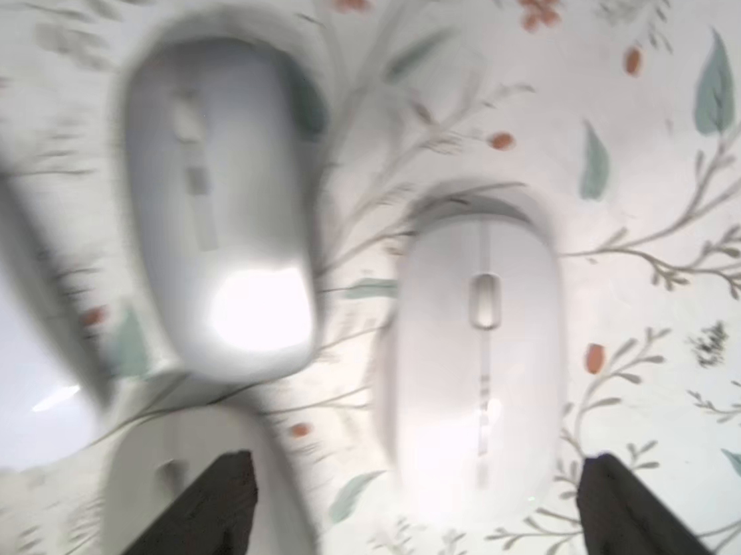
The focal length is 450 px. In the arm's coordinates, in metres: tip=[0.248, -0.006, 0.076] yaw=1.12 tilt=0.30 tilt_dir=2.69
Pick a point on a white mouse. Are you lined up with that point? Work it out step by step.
White mouse: pixel (477, 378)
Going straight down, the gripper lands at: (429, 365)
Offset right in the picture: about 0.015 m
Offset up in the picture: about -0.004 m
Picture right, in the arm's axes = (cos(yaw), sin(yaw)) = (cos(1.12), sin(1.12)) = (0.436, 0.900)
Picture up, in the arm's axes = (-sin(yaw), cos(yaw)) = (-0.900, 0.436)
Move = offset right * picture right + offset up * picture up = 0.015 * (0.436, 0.900) + (-0.004) * (-0.900, 0.436) = (0.010, 0.012) m
Goal = tip + move = (0.248, -0.006) + (0.010, 0.012) = (0.258, 0.006) m
Distance to move = sqrt(0.010^2 + 0.012^2) = 0.016 m
Lined up (within 0.02 m)? 0.016 < 0.02, so yes
